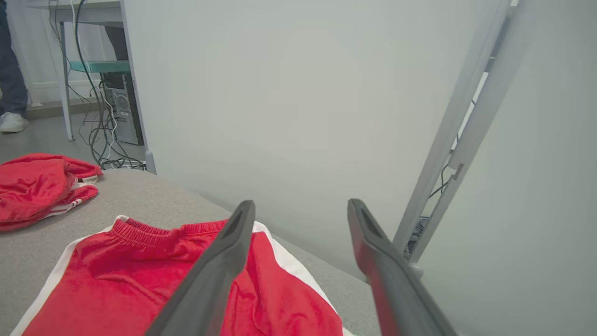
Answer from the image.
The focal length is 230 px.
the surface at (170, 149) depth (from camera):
84.8 centimetres
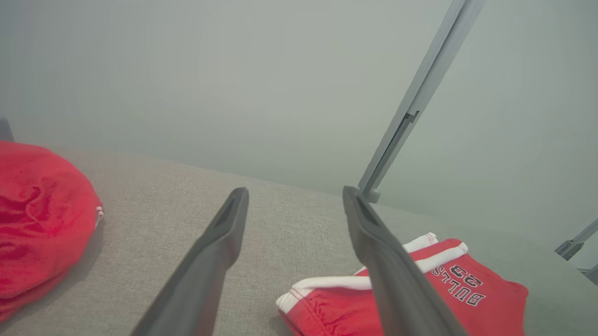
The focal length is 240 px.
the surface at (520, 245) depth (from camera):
46.7 centimetres
